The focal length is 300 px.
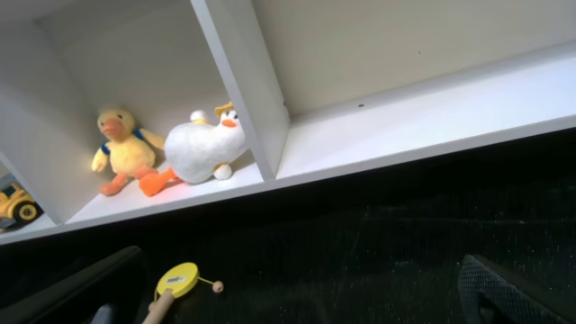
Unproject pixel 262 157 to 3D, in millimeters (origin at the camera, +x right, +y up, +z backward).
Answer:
(-25, 7, -312)

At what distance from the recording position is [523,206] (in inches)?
11.76

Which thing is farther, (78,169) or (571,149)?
(78,169)

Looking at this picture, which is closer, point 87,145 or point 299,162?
point 299,162

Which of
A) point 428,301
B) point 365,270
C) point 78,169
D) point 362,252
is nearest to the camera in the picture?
point 428,301

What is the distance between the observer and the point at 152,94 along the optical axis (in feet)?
1.517

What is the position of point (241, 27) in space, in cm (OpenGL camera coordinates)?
(-5.1, 15.5, -33.2)

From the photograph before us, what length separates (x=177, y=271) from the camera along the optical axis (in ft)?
1.198

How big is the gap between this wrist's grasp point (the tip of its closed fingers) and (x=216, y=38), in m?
0.222

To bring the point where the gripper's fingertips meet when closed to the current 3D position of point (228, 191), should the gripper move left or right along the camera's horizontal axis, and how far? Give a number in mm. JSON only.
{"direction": "left", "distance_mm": 68}

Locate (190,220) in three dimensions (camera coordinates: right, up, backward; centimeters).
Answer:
(-15.5, -9.1, -47.6)

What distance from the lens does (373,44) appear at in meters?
0.429

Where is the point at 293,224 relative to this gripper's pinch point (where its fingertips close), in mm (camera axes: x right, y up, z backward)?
(9, -48, -290)

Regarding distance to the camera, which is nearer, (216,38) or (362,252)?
(216,38)

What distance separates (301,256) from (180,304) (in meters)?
0.147

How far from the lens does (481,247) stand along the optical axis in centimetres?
27.3

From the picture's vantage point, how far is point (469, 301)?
8.5 cm

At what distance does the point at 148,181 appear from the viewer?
389 mm

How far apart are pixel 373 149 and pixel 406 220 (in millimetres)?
93

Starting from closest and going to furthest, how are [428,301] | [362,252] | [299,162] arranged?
1. [428,301]
2. [362,252]
3. [299,162]

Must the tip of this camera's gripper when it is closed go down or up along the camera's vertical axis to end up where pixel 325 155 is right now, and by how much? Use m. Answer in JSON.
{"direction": "up", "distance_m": 0.041}

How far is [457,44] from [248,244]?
1.331 feet

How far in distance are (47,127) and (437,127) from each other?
50.6 centimetres

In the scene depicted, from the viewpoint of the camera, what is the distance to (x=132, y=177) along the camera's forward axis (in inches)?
18.14

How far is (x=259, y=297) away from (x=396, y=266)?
0.141m

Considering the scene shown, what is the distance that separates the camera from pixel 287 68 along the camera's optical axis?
456 mm

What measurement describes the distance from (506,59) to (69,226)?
65.8 cm
